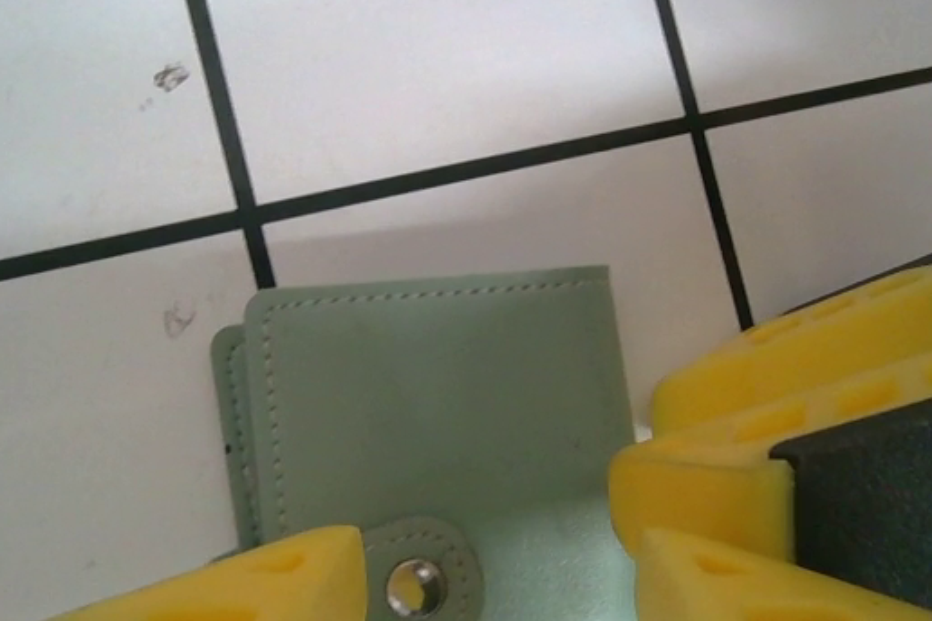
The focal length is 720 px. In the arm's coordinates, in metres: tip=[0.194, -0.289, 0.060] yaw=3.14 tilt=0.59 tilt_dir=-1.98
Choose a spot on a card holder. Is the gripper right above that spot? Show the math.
Card holder: pixel (432, 387)
Spot straight below the gripper: (452, 506)
Gap right in the image ≈ -0.003 m
Gap up in the image ≈ 0.021 m
Image right, in the arm's axes = (cos(yaw), sin(yaw)) = (cos(3.14), sin(3.14)) = (-1.000, 0.002)
Image up, in the arm's axes = (-sin(yaw), cos(yaw)) = (-0.002, -1.000)
Move = gap right × image right + gap up × image up = -0.003 × (-1.000, 0.002) + 0.021 × (-0.002, -1.000) = (0.003, -0.021) m
Target = tip + move = (0.194, -0.289) + (0.003, -0.021) = (0.197, -0.310) m
Length of the move = √(0.003² + (-0.021)²) = 0.021 m
Lined up (within 0.02 m)? 0.021 ≥ 0.02, so no
